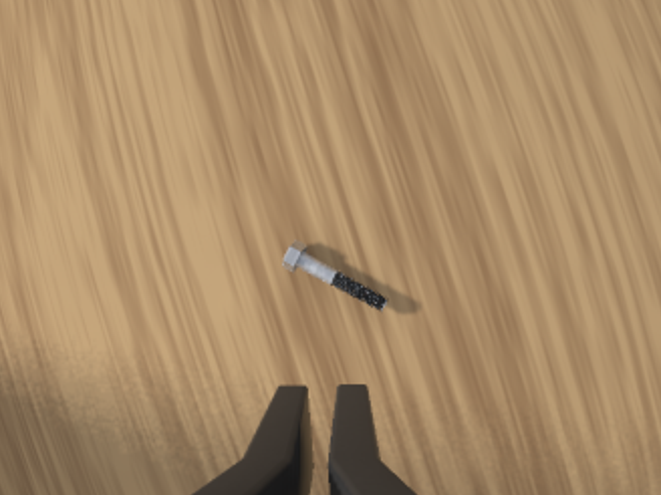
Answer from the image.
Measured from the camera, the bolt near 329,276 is twenty-two centimetres away.
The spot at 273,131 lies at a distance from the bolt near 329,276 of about six centimetres.
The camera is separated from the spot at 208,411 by twenty-three centimetres.
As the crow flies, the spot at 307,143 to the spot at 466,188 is six centimetres.
